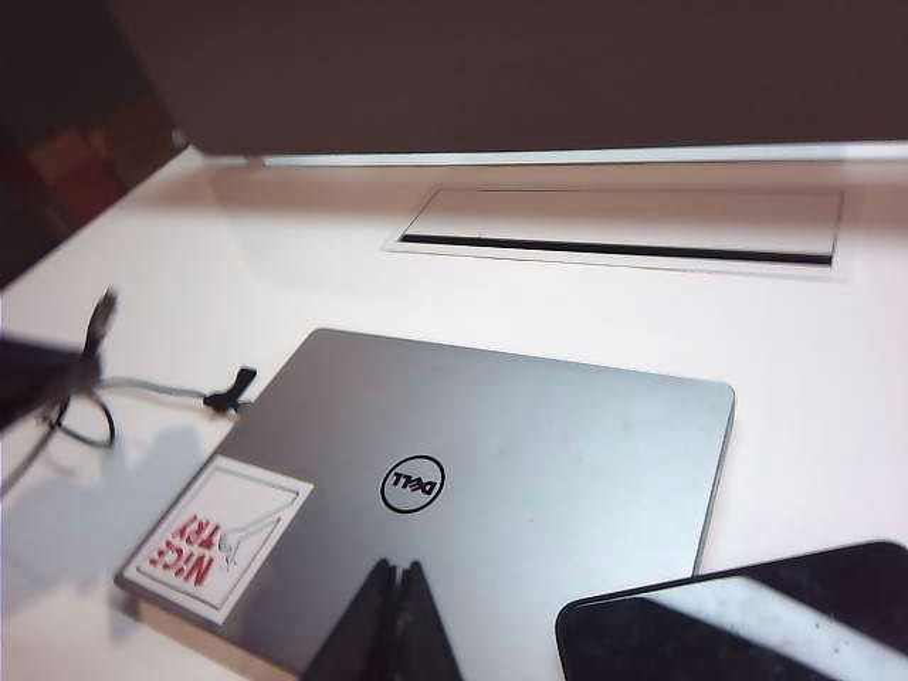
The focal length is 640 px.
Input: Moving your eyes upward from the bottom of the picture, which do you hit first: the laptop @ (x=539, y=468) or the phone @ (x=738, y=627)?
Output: the phone
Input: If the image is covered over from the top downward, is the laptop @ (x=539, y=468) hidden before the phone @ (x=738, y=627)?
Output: yes
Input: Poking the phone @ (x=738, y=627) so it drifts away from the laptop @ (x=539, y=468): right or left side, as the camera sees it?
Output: left
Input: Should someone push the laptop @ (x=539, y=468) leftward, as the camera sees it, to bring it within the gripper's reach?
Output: yes
